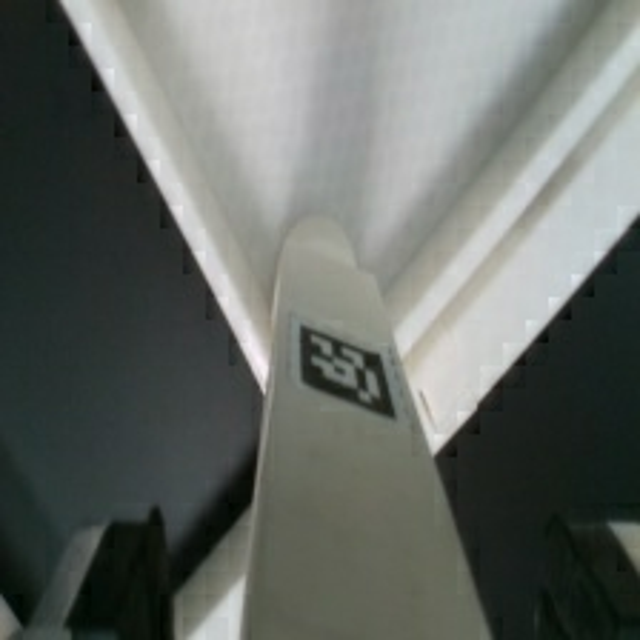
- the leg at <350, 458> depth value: 0.080 m
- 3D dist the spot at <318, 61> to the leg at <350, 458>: 0.111 m
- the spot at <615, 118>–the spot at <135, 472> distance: 0.199 m
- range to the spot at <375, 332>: 0.126 m
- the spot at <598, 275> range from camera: 0.190 m
